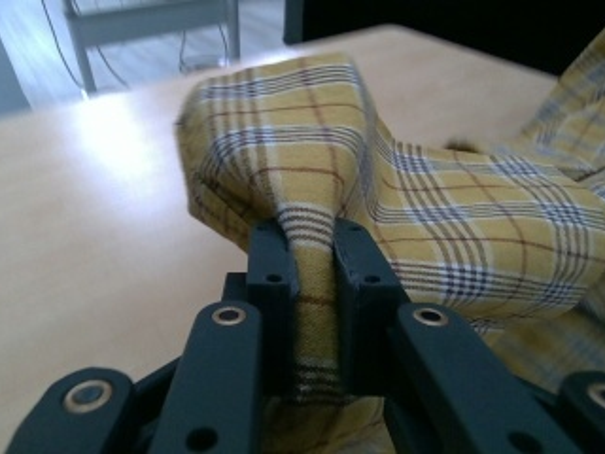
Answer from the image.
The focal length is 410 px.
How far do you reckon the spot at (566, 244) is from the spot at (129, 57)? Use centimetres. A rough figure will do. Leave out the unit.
240
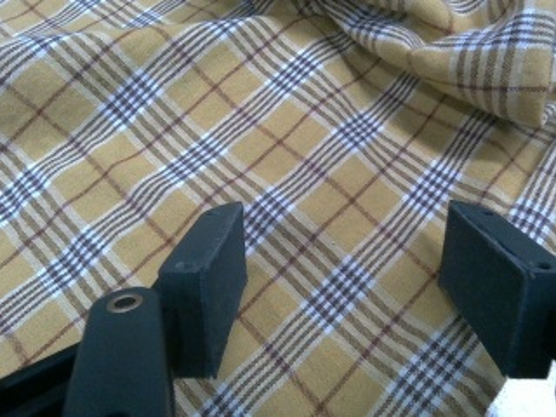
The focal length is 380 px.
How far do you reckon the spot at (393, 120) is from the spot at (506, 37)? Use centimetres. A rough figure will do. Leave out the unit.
4
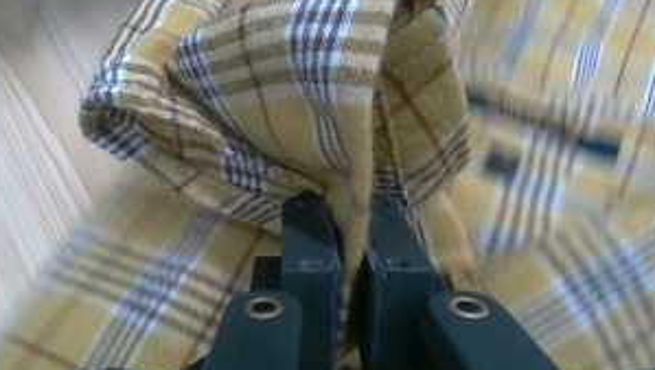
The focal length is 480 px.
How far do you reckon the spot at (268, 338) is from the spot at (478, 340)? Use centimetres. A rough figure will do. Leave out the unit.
3
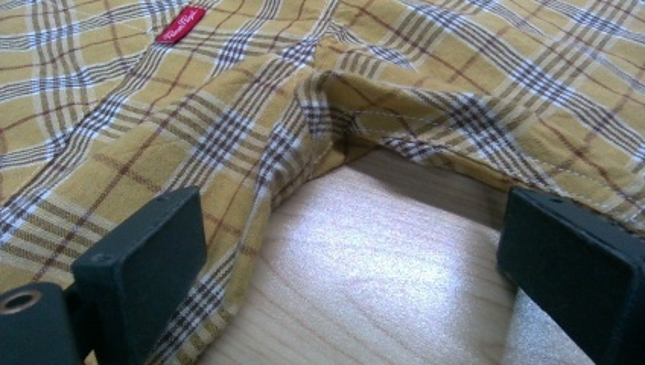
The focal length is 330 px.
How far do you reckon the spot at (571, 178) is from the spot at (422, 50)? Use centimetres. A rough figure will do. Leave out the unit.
7
